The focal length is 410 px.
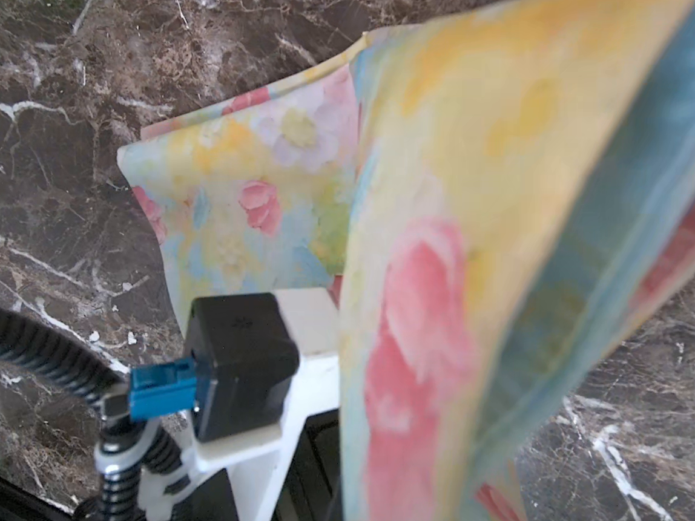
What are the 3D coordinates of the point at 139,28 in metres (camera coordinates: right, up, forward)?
(-0.138, 0.147, 0.283)

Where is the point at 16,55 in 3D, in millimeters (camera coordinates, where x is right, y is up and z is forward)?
(-249, 146, 328)

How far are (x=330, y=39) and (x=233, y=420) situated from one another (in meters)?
0.199

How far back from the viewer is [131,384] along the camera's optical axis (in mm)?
124

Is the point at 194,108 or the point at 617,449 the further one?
the point at 194,108

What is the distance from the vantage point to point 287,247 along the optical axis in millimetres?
252

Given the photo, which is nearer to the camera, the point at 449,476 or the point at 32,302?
the point at 449,476

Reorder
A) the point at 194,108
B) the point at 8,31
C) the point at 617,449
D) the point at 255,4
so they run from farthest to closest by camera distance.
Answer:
1. the point at 8,31
2. the point at 194,108
3. the point at 255,4
4. the point at 617,449

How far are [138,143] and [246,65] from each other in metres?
0.098

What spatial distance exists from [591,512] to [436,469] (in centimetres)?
23.2

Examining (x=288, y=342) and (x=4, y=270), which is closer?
(x=288, y=342)

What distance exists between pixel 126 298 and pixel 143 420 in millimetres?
235

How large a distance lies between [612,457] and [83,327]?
39.4cm

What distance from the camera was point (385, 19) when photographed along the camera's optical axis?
0.222 metres

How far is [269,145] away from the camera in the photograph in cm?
24.6

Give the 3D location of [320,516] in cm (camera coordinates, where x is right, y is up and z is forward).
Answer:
(-1.0, -9.6, 16.8)

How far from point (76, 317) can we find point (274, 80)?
0.253 m

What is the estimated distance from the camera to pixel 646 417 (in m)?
0.210

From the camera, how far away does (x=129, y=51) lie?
29.0 cm

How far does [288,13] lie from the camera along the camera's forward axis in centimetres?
24.2

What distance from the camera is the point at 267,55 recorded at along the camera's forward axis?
0.828 feet

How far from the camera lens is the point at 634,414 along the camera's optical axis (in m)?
0.212

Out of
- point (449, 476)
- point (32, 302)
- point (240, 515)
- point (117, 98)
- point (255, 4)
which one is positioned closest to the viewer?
point (449, 476)
